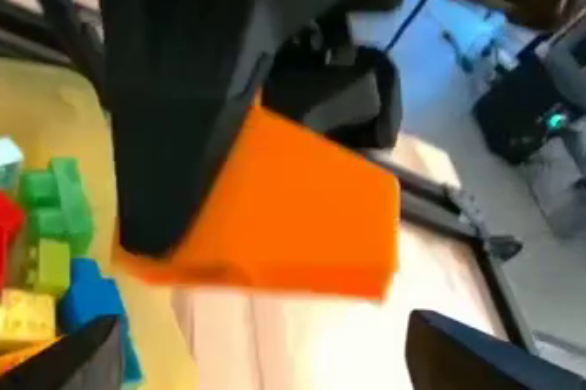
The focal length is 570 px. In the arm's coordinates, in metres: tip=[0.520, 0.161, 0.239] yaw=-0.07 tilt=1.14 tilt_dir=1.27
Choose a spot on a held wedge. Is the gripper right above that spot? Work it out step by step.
Held wedge: at (318, 214)
Spot straight below the gripper: below the picture
Error right in the picture: about 0.001 m
Error up in the picture: about 0.022 m
Picture right, in the arm's axes = (cos(yaw), sin(yaw)) = (cos(-0.07), sin(-0.07)) = (0.998, -0.070)
Picture up, in the arm's axes = (-sin(yaw), cos(yaw)) = (0.070, 0.998)
Move = error right * picture right + error up * picture up = 0.001 * (0.998, -0.070) + 0.022 * (0.070, 0.998) = (0.003, 0.022) m
Goal = tip + move = (0.520, 0.161) + (0.003, 0.022) = (0.523, 0.183) m
Length of the move = sqrt(0.003^2 + 0.022^2) = 0.022 m
Lined up (within 0.02 m)? 0.022 >= 0.02, so no
